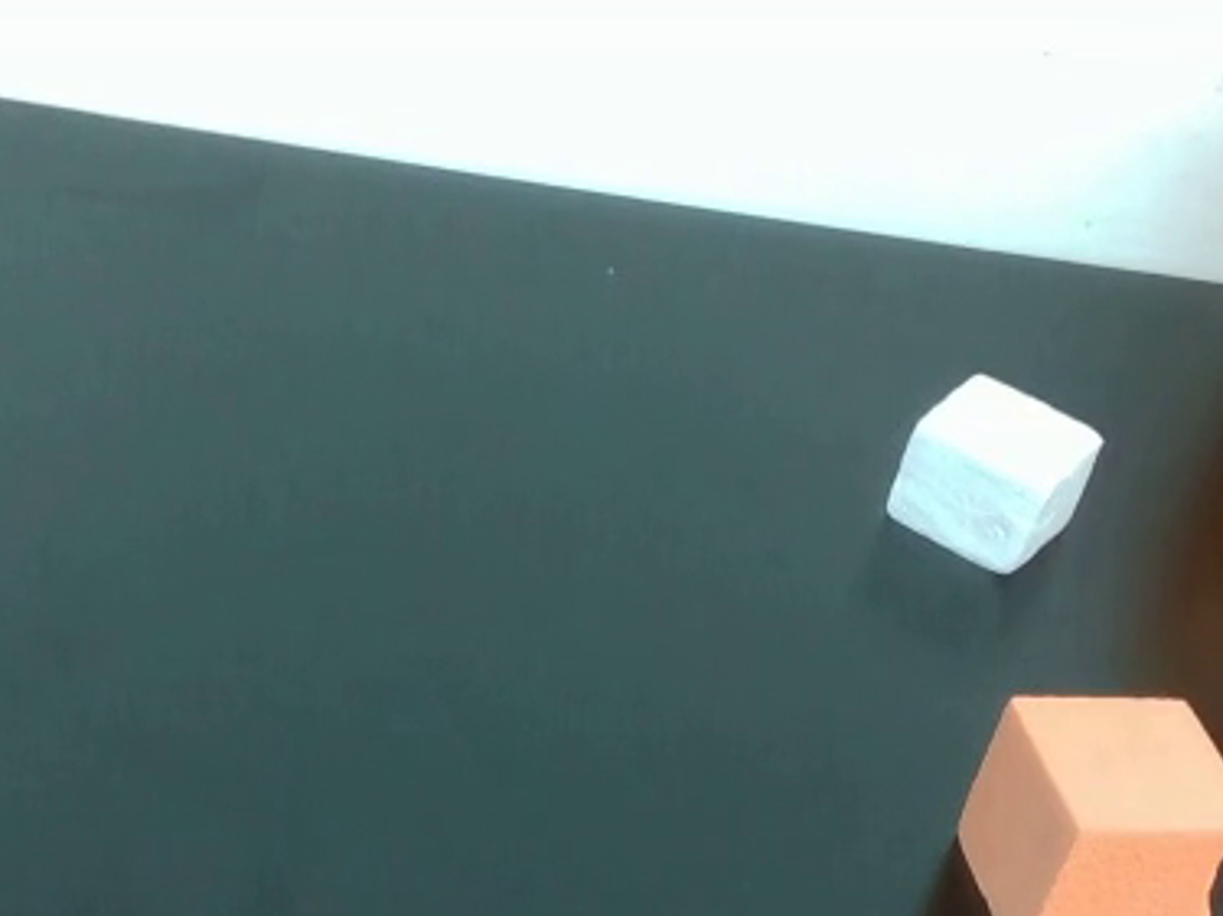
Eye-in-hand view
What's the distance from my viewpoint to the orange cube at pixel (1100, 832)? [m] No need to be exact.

0.35 meters

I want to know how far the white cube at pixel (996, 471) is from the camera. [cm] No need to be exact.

46 centimeters

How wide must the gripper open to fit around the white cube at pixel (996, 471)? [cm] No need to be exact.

4 centimeters

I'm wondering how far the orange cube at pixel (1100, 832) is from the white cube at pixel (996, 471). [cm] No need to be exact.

14 centimeters

